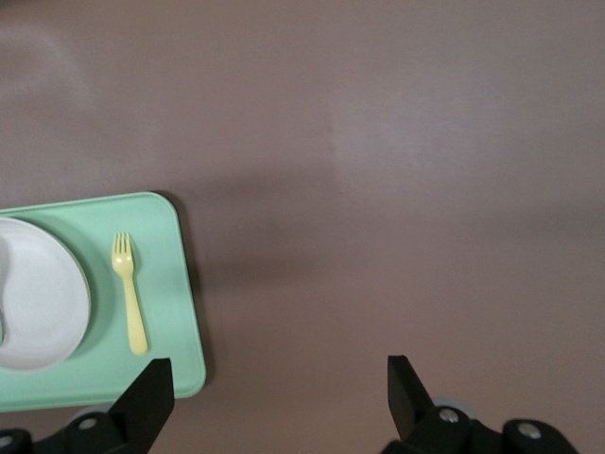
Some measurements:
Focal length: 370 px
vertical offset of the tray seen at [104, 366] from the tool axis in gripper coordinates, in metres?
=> Down by 0.155 m.
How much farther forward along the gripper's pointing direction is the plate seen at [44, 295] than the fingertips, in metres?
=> 0.292 m.
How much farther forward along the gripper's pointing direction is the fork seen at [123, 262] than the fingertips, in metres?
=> 0.279 m.
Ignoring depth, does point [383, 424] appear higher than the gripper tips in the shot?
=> No.
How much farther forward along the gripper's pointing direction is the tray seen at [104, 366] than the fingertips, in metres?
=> 0.296 m.
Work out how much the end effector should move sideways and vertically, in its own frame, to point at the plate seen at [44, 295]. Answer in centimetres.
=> Left by 31.5 cm and down by 5.9 cm.
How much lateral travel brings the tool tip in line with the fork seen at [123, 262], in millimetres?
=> Left by 206 mm.
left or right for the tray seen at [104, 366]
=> Left.
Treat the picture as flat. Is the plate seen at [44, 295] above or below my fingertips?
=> Above.
